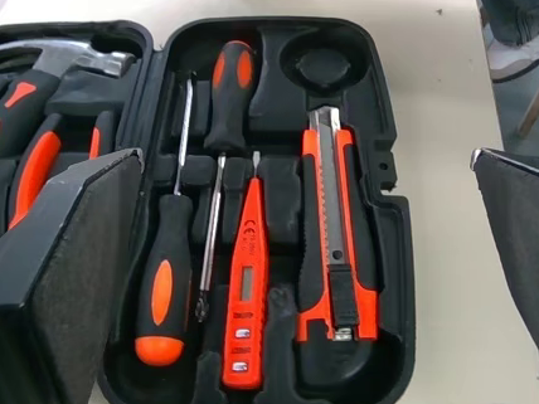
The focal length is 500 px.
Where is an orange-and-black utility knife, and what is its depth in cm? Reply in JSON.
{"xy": [242, 373], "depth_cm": 20.2}
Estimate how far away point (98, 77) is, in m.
0.299
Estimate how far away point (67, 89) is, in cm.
29.4
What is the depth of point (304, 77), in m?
0.299
